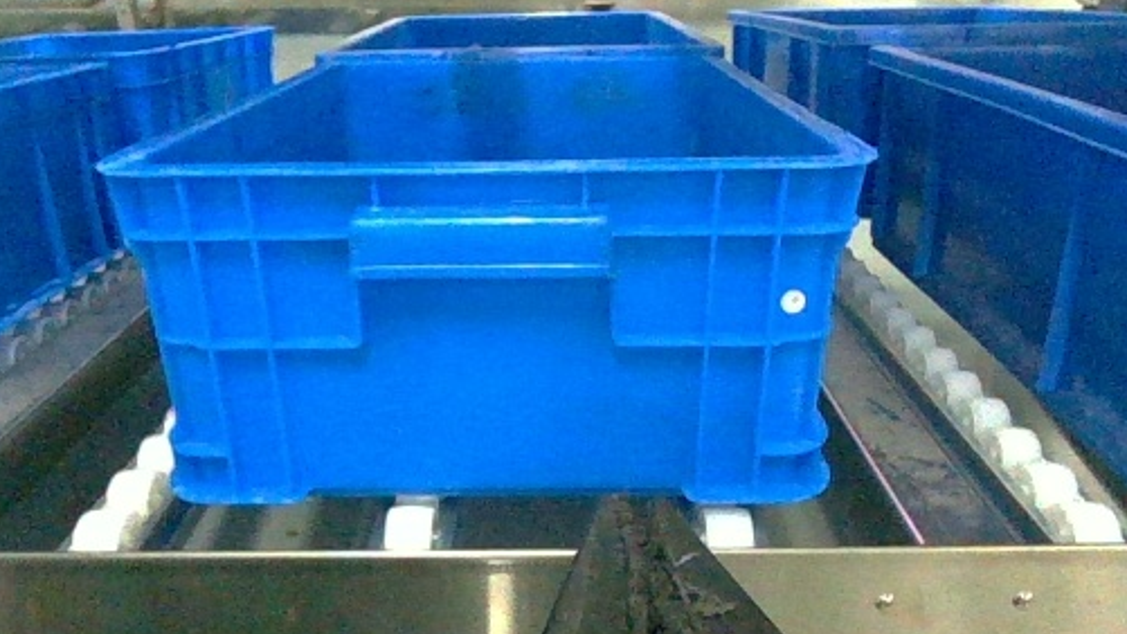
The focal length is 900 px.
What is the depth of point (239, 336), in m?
0.39
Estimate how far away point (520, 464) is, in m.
0.42
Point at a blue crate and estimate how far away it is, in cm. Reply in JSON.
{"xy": [487, 264], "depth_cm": 35.8}
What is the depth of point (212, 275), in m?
0.38
